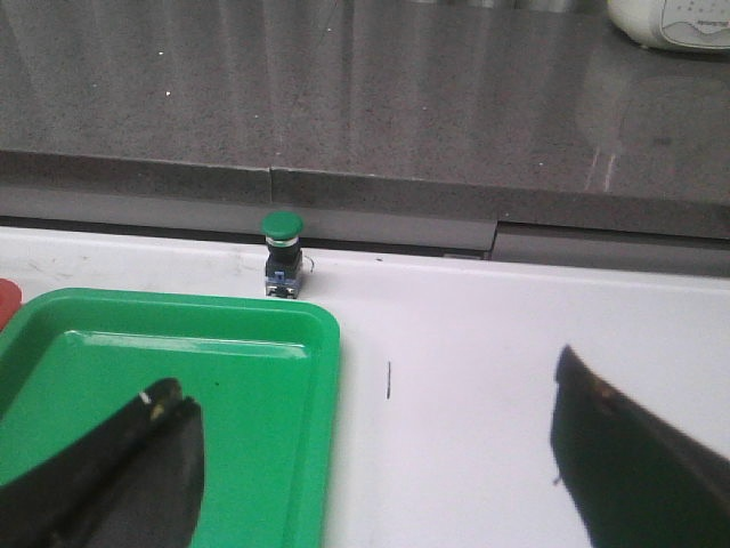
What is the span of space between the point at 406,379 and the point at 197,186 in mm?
271

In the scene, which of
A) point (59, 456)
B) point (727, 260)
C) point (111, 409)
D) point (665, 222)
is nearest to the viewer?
point (59, 456)

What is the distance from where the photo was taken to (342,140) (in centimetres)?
58.0

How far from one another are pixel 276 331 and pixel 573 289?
29.5 cm

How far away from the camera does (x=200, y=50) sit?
2.472ft

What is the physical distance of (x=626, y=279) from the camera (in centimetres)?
57.6

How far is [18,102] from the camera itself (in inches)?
23.81

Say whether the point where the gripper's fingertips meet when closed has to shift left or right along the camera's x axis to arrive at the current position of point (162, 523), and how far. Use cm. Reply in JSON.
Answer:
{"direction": "left", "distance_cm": 3.8}

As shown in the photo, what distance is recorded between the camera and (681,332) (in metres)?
0.517

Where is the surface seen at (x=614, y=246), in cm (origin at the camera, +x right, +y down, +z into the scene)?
(25.7, -1.5, 57.5)

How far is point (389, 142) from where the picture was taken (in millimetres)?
586

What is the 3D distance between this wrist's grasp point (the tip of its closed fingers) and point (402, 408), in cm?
33.3

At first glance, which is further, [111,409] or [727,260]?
[727,260]

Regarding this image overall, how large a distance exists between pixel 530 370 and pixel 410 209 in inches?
7.34

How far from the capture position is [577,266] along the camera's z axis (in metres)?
0.596

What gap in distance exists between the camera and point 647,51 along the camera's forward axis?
0.858 meters

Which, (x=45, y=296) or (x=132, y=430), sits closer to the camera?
(x=132, y=430)

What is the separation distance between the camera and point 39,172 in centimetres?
54.5

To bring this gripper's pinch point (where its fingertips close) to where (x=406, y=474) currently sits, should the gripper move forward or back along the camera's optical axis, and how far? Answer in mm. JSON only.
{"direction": "forward", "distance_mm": 278}

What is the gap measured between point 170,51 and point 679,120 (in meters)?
0.639

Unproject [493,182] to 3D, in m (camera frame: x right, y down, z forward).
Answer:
(0.125, -0.074, 0.532)

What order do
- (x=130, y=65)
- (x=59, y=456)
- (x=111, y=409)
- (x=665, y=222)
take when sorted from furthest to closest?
1. (x=130, y=65)
2. (x=665, y=222)
3. (x=111, y=409)
4. (x=59, y=456)

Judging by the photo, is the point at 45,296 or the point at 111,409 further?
the point at 45,296

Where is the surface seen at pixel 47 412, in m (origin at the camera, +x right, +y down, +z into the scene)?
(-0.229, 0.111, 0.414)

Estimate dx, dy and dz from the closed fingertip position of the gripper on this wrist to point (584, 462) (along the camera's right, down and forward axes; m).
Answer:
(0.037, 0.004, -0.014)

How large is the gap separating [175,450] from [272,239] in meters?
0.391

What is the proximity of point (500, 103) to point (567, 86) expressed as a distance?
0.387 feet
